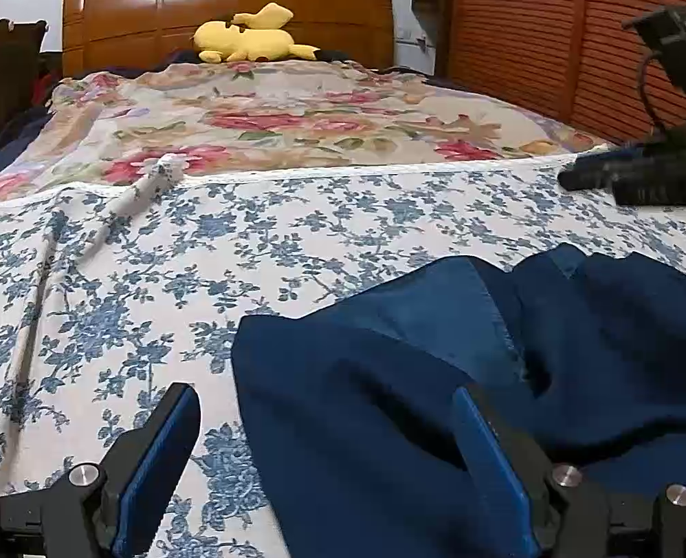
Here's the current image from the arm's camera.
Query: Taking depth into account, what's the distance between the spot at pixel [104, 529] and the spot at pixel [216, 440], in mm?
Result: 171 mm
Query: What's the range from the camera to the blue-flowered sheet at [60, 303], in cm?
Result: Somewhere near 29.6 cm.
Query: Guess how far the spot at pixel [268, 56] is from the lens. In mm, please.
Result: Around 1432 mm.
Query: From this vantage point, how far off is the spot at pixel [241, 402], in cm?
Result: It's roughly 22.7 cm from the lens.
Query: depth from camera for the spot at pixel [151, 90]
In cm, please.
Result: Looks like 113.8 cm.
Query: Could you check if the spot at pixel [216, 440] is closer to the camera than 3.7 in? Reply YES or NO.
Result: NO
